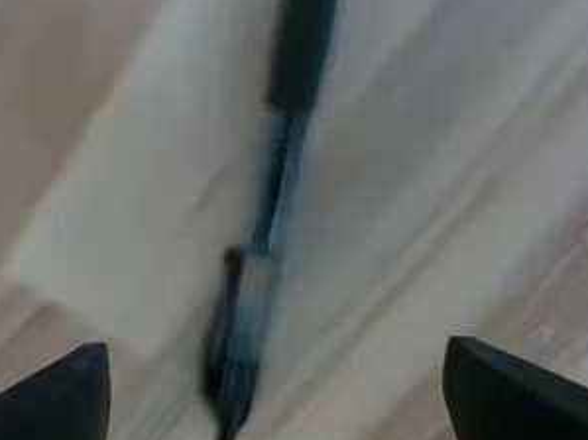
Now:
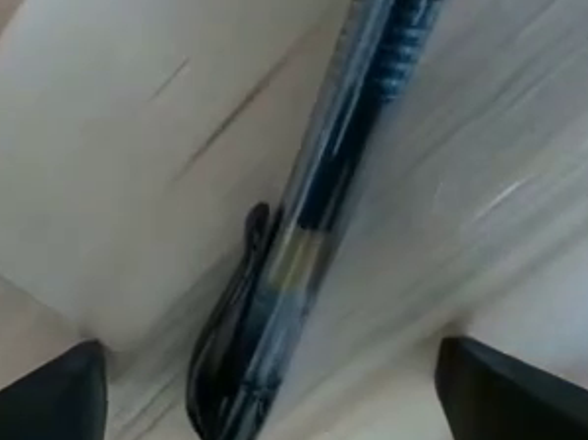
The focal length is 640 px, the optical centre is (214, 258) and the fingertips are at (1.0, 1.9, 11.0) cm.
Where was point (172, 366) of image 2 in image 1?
[187, 368]
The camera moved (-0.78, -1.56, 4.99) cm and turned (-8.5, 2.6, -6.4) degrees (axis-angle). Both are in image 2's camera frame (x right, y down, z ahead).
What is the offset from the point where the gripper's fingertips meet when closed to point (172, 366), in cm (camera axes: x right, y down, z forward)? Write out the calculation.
Same point in image 1: (187, 368)
Lens distortion: small
With the camera's turn undone = (187, 368) rotated by (8.5, -2.6, 6.4) degrees = (152, 267)
Disparity in y = 267 - 366 = -99 px
Pixels from centre = 267 - 258 = 9 px
Depth = (focal length * move down - pixels from centre * move ahead) / disparity = (640 * (-1.56) - 9 * 4.99) / (-99) = (-998.4 - 44.91) / (-99) = -1043.31 / (-99) = 10.5 cm
Right of the camera = (x - centre x) * depth / focal length = (172 - 214) * 10.5 / 640 = -0.7 cm
Down from the camera = (y - centre y) * depth / focal length = (366 - 258) * 10.5 / 640 = 1.8 cm
Offset = (right, down, depth) - fingertips = (-0.7, 1.8, 10.5) - (1.0, 1.9, 11.0) = (-1.7, -0.1, -0.5) cm
If I closed now, would that point be between the fingertips? yes
